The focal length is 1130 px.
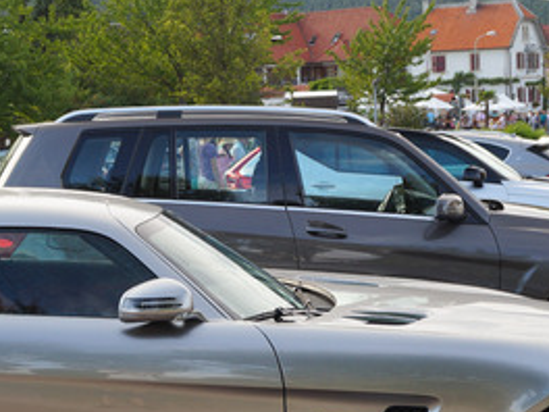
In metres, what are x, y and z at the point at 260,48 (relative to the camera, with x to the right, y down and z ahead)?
(-0.36, -4.06, 29.20)

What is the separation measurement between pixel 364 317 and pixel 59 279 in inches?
46.1

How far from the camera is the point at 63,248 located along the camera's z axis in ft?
13.6

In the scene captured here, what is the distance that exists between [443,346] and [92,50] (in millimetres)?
28743

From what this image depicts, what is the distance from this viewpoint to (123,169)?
6.76m

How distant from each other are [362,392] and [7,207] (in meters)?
1.51

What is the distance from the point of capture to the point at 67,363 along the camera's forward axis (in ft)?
12.8

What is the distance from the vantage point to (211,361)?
3920 mm

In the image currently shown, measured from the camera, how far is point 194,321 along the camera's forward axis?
402cm

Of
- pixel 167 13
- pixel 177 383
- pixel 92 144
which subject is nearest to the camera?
pixel 177 383

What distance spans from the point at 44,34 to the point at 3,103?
9.11 ft

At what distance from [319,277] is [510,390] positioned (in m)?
1.42

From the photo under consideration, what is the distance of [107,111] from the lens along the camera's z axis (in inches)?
279

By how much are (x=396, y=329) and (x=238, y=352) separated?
613mm

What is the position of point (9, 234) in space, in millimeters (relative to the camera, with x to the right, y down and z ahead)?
(-992, 106, 4156)

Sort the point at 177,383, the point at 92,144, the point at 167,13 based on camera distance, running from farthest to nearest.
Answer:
the point at 167,13
the point at 92,144
the point at 177,383

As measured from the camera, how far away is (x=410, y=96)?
46217 millimetres

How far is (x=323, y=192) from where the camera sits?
6.92m

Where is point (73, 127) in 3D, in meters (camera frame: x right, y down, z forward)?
(-1.23, -0.48, 6.84)

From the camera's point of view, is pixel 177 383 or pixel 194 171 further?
pixel 194 171

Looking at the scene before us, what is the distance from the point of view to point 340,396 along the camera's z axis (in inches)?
156

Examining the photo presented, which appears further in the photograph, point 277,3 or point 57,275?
point 277,3

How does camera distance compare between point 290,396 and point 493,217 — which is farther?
point 493,217
